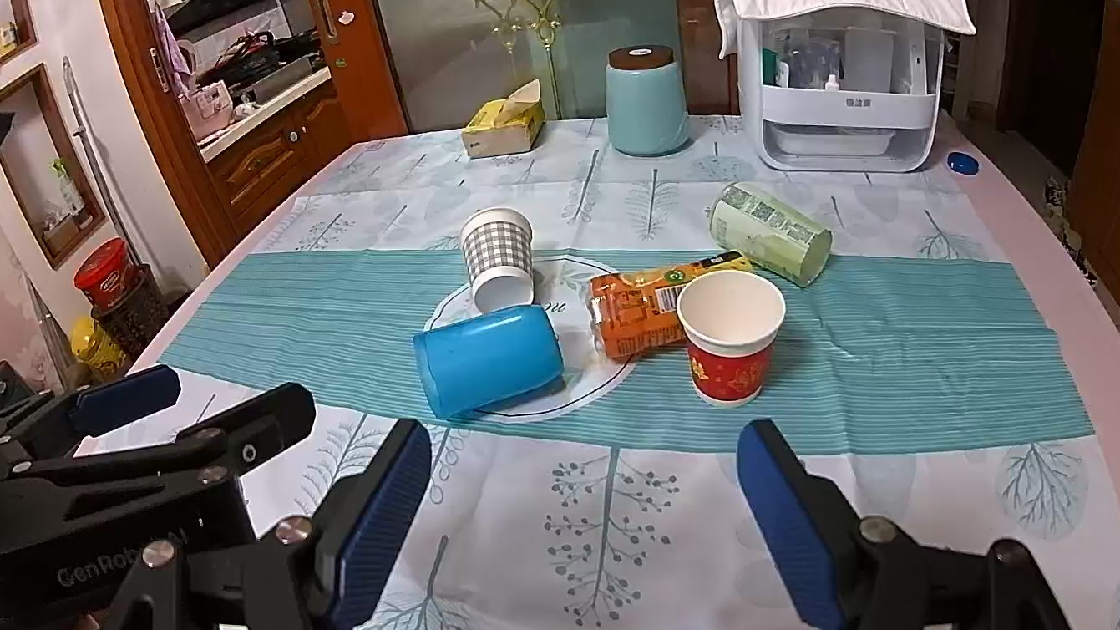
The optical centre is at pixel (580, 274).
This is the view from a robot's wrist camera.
(1) What are the camera-frame x, y, z coordinates of the orange packet, in cm? The axes are x right, y down, z forward.
Solution: (3.7, 2.1, 36.1)
